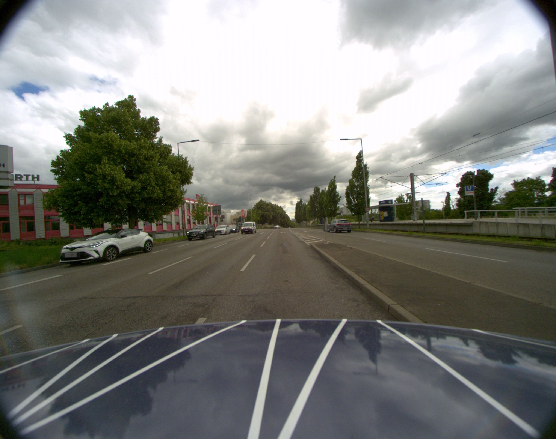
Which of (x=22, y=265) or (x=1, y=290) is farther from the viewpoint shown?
(x=22, y=265)

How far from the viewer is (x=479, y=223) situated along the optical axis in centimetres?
1623

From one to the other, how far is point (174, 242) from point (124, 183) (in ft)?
26.4

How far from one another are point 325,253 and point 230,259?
4329mm

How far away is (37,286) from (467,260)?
46.0 feet

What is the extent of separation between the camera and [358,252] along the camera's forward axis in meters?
8.78

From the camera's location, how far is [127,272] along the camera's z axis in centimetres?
715

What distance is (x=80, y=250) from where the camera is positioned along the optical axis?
827 cm

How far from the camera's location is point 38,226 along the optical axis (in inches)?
985

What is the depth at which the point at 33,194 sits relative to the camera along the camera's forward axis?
82.0 feet

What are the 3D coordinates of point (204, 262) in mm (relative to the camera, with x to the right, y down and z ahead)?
(-3268, 1763, 8555)

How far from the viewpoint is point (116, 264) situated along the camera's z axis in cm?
863

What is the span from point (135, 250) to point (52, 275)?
3.37m

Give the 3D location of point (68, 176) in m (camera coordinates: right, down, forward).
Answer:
(-15.77, -3.35, 14.65)

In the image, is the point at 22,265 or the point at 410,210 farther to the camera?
the point at 410,210

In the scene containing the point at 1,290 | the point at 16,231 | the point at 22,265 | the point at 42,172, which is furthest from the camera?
the point at 42,172

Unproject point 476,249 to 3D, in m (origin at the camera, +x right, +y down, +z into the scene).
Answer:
(9.29, 1.31, 9.19)

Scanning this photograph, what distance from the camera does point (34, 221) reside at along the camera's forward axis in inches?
985

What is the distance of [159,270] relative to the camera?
7256 mm

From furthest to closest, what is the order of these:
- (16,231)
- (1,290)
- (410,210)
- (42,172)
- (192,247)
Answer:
(410,210) > (42,172) > (16,231) > (192,247) > (1,290)

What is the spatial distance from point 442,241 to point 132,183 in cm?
2087

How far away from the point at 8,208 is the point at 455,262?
43270 mm

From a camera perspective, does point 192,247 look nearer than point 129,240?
No
